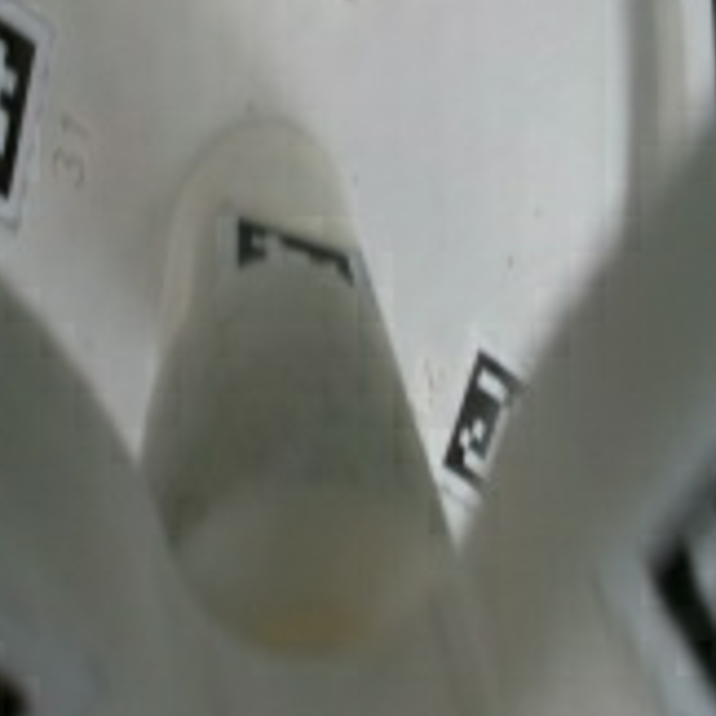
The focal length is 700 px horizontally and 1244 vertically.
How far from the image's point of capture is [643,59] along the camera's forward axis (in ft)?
0.64

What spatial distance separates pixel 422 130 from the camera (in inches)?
7.53

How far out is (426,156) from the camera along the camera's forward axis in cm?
19.3

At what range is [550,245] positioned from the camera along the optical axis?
20.3 centimetres

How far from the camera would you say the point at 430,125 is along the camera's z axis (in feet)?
0.63

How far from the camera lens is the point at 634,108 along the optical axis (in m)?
0.20

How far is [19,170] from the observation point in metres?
0.17

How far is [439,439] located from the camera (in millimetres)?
212

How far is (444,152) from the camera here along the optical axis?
19.3 centimetres
